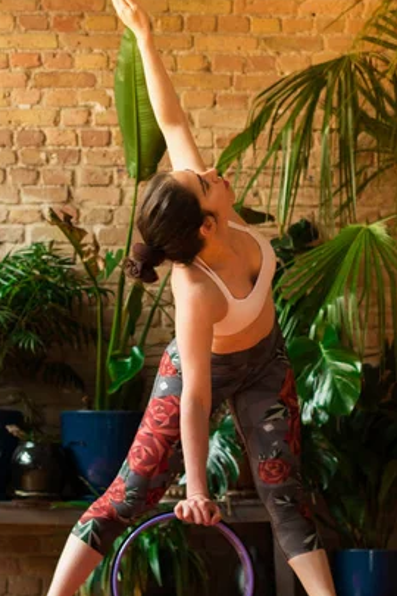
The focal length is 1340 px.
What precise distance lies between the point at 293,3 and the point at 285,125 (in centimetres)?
98

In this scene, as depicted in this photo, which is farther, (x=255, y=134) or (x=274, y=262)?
(x=255, y=134)

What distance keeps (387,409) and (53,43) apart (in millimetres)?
2112

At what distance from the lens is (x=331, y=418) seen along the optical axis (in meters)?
5.12

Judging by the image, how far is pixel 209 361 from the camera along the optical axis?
2829 mm

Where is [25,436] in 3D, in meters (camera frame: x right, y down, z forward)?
(-0.66, 0.52, 5.11)

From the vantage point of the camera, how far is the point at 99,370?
16.9 feet

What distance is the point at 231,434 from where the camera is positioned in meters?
4.93

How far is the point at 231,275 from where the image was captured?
293cm

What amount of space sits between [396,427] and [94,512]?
236cm

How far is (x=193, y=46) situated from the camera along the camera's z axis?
5771 mm

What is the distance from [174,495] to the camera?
16.2ft

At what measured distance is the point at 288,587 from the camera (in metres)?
5.01

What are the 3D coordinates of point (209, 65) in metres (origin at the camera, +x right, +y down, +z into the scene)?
(0.05, -1.01, 5.77)

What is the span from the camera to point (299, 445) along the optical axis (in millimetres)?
3131

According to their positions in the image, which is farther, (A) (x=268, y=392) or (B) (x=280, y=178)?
(B) (x=280, y=178)

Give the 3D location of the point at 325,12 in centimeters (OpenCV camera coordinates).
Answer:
(56, -125, 582)

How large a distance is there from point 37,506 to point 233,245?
237 centimetres

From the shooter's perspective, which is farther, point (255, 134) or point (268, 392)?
point (255, 134)

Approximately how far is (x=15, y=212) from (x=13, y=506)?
51.7 inches

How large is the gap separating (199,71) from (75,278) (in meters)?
1.09
